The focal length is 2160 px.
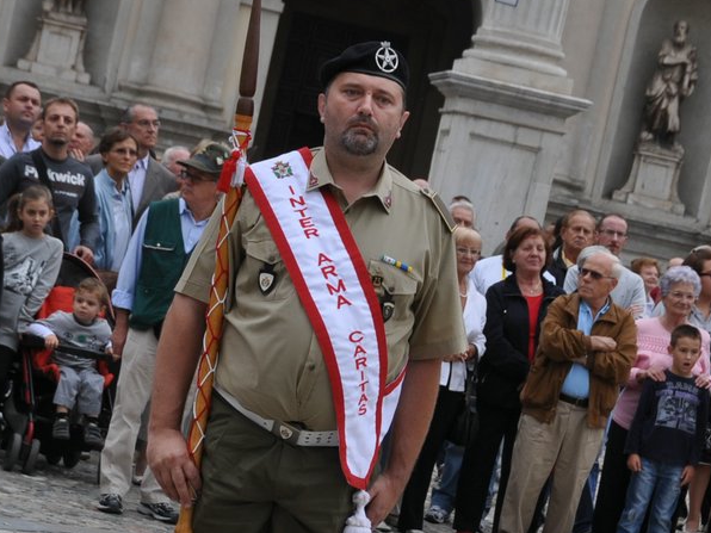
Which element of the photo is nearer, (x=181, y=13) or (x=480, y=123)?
(x=480, y=123)

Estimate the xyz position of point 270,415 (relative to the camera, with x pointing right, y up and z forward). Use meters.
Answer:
(-0.22, -0.38, 5.46)

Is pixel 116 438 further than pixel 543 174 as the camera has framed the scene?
No

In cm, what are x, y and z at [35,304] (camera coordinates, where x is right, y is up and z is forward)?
(-188, -23, 1272)

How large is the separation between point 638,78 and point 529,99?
713 inches

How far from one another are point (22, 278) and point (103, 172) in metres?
0.98

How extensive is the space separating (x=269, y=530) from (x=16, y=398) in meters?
7.32

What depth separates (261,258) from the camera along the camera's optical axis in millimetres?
5535

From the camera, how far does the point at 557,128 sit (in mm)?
16975

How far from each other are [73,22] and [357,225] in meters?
27.9

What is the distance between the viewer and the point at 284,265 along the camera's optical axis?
5495 mm

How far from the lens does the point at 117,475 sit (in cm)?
1163

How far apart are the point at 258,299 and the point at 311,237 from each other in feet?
0.69

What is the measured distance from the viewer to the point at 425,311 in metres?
5.71

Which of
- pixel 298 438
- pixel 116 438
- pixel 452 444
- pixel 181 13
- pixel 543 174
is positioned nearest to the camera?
pixel 298 438

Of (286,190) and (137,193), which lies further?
(137,193)

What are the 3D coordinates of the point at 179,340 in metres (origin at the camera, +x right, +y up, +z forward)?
(-0.45, -0.19, 5.53)

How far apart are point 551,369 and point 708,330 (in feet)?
7.17

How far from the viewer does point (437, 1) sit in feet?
122

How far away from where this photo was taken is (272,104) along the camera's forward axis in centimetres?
3656

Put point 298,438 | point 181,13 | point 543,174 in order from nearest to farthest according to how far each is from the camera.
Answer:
1. point 298,438
2. point 543,174
3. point 181,13

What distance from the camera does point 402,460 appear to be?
5634 mm

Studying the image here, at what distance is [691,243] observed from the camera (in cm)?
3383
